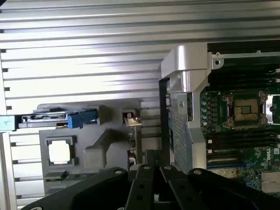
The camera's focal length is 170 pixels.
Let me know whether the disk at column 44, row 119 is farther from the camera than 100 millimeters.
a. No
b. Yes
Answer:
b
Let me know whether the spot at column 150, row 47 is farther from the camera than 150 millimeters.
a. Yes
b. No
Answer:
a
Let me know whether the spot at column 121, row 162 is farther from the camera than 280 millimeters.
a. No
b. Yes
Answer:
b
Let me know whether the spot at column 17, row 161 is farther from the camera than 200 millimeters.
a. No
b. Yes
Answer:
b
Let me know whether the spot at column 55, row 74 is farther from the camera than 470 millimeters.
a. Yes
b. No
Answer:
b
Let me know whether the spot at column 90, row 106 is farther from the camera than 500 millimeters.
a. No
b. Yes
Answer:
a
